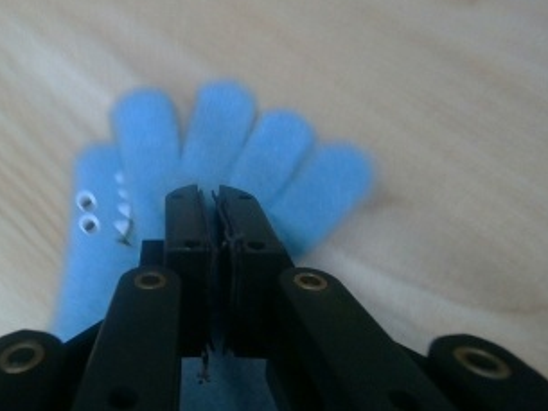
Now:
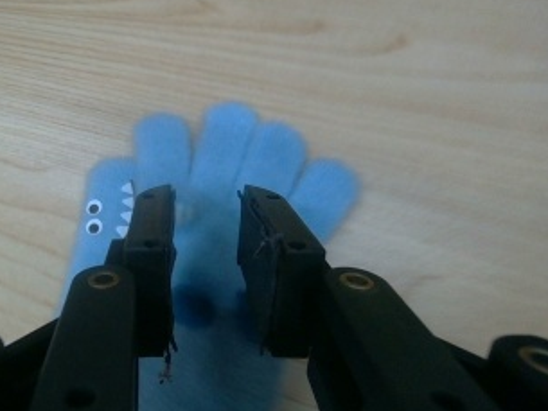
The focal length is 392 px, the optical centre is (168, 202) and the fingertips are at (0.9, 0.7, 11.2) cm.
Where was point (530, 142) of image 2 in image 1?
[546, 128]
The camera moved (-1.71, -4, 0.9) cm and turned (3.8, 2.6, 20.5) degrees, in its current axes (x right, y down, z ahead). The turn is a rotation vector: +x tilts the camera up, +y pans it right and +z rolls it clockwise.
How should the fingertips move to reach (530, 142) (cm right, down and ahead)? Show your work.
Match in image 1: (546, 128)
Lens distortion: small
Corrected for the turn = (546, 128) rotated by (-3.8, -2.6, -20.5) degrees = (465, 40)
Shift in y = 40 - 142 = -102 px
Pixels from centre = 40 - 202 = -162 px
Depth = (focal length * move down - pixels from centre * move ahead) / shift = (392 * (-4) - (-162) * 0.9) / (-102) = (-1568 - (-145.8)) / (-102) = -1422.2 / (-102) = 13.9 cm
Right of the camera: about 13.0 cm
Down from the camera: about -2.1 cm
Offset = (right, down, depth) - fingertips = (13.0, -2.1, 13.9) - (0.9, 0.7, 11.2) = (12.1, -2.8, 2.7) cm
Between the fingers? no
